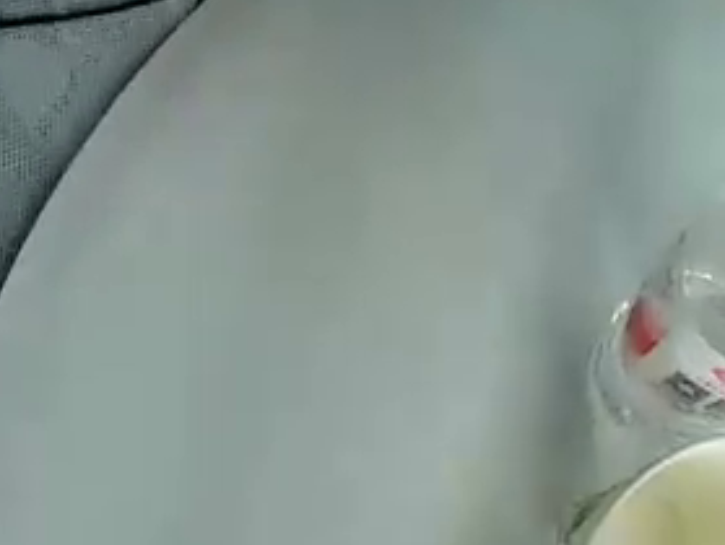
The scene depth at the surface at [401, 312] is 228 millimeters.
A string stretched from the surface at [139, 115] to the surface at [289, 299] would measure 170 millimeters.
A straight line from the surface at [362, 55] to the surface at [289, 71] would be 43 millimeters long.
The surface at [289, 71] is more remote from the camera than the surface at [266, 369] by 79 millimeters.
Seen from the camera, the surface at [702, 312] lies at a depth of 102 millimeters.
Between the surface at [362, 55] and the surface at [289, 299], the object deeper in the scene is the surface at [362, 55].
Measured from the camera, the surface at [139, 115] is 309 millimeters away.
